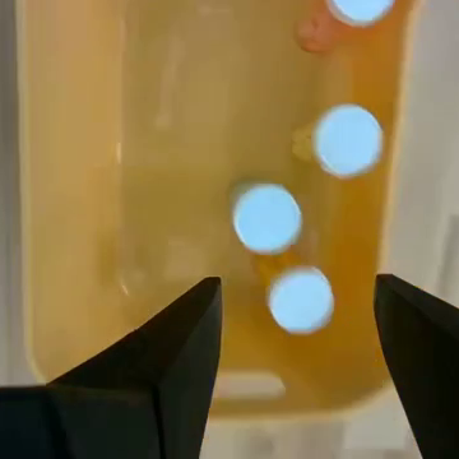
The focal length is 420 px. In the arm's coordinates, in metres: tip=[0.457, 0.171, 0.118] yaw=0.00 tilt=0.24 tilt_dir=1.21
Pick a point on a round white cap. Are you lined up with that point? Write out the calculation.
Round white cap: at (265, 209)
Where the gripper would land: (283, 253)
Gap right in the picture ~ -0.007 m
Gap up in the picture ~ 0.018 m
Picture right, in the arm's axes = (cos(yaw), sin(yaw)) = (cos(0.00), sin(0.00)) = (1.000, 0.000)
Picture up, in the arm's axes = (-sin(yaw), cos(yaw)) = (0.000, 1.000)
Move = gap right * picture right + gap up * picture up = -0.007 * (1.000, 0.000) + 0.018 * (0.000, 1.000) = (-0.007, 0.018) m
Target = tip + move = (0.457, 0.171) + (-0.007, 0.018) = (0.450, 0.189) m
Length of the move = sqrt((-0.007)**2 + 0.018**2) = 0.019 m
Lined up (within 0.02 m)? 0.019 < 0.02, so yes
